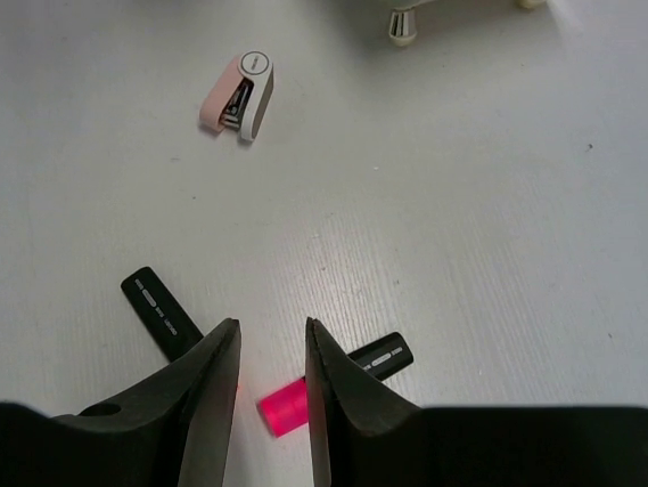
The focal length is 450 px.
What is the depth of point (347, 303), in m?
0.315
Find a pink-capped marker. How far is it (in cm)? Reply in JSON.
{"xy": [285, 407], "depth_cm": 28.2}
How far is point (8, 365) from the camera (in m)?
0.293
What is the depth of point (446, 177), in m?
0.343
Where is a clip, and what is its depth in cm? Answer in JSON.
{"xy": [239, 97], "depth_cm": 32.9}
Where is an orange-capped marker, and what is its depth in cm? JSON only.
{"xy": [160, 311], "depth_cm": 29.4}
